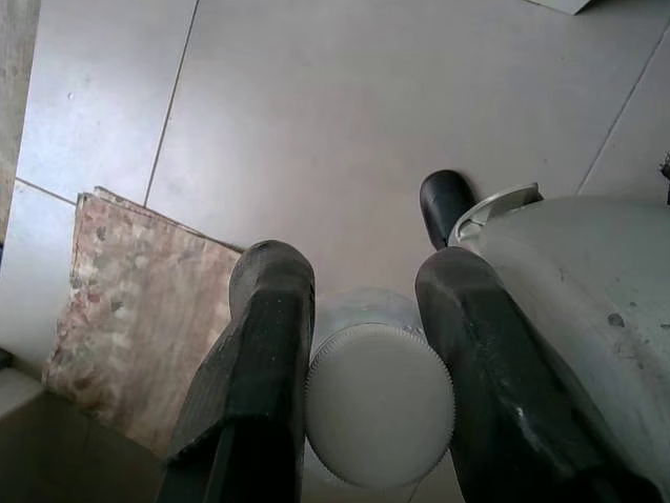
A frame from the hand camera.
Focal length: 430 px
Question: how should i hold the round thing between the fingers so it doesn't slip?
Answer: grip it evenly from both sides and keep it upright, without squeezing too hard.

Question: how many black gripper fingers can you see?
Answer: two fingers

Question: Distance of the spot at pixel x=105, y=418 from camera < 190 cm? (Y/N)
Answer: Y

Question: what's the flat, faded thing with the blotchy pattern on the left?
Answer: it looks like a worn, folded cloth or mat lying on the tiles.

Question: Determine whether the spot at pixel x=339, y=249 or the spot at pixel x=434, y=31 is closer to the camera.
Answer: The spot at pixel x=434, y=31 is nearer.

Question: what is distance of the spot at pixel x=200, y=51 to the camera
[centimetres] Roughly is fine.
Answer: Around 63 cm.

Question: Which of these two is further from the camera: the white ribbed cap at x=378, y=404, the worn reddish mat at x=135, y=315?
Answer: The worn reddish mat, I'd say.

